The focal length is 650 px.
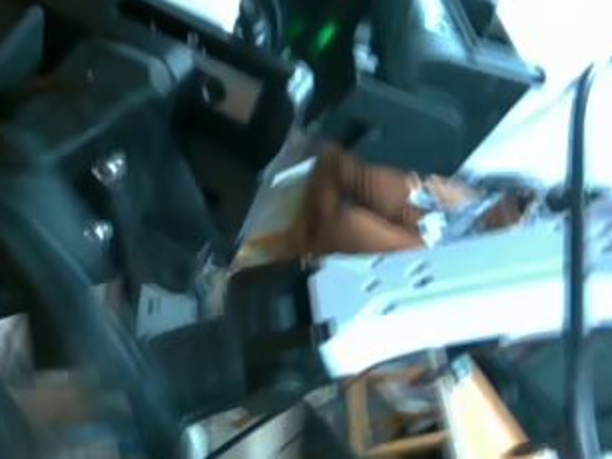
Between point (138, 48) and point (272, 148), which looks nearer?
point (138, 48)

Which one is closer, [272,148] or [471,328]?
[272,148]

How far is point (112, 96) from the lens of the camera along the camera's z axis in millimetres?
123

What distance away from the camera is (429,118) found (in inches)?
9.51

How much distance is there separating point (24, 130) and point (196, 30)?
4.9cm

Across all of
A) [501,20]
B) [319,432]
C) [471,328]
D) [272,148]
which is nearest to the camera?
[319,432]

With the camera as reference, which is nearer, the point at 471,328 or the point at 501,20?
the point at 501,20

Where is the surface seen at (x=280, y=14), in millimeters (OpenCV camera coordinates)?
(-9, -73, 217)

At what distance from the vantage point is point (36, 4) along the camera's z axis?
0.132m

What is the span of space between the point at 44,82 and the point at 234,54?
4.5 cm

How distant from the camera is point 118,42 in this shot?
0.131 meters

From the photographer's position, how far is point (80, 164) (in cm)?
12.1

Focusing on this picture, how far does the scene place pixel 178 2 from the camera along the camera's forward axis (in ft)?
0.465

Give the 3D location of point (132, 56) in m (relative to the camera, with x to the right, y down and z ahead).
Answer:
(-0.036, -0.036, 0.129)

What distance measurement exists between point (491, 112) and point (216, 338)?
0.844ft

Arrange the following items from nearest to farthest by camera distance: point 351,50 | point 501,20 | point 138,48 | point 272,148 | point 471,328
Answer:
point 138,48, point 272,148, point 351,50, point 501,20, point 471,328

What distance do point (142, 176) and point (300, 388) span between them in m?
0.316

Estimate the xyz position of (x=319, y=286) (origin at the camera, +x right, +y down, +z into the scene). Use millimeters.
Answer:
(7, 36, 424)

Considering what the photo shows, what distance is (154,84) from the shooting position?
12.8cm

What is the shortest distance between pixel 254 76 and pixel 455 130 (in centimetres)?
12.1

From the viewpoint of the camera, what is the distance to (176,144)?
15.2 centimetres

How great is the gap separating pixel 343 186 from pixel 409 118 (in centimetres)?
156.6

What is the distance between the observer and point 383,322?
414 millimetres
